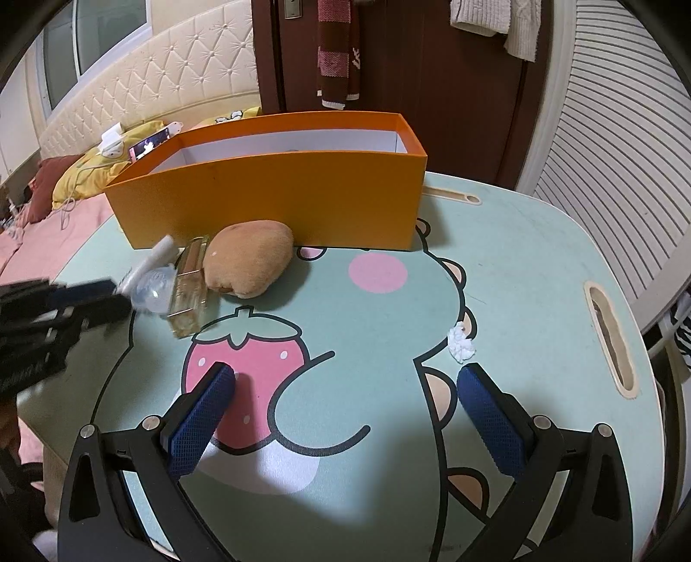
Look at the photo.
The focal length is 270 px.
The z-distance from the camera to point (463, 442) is 4 inches.
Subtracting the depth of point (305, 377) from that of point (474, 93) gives 15 inches.
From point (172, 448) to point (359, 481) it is 3 inches.
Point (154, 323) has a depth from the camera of 5 inches.
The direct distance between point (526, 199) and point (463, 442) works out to 11 inches.
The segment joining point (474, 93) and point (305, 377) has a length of 30 inches.
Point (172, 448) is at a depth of 2 inches.
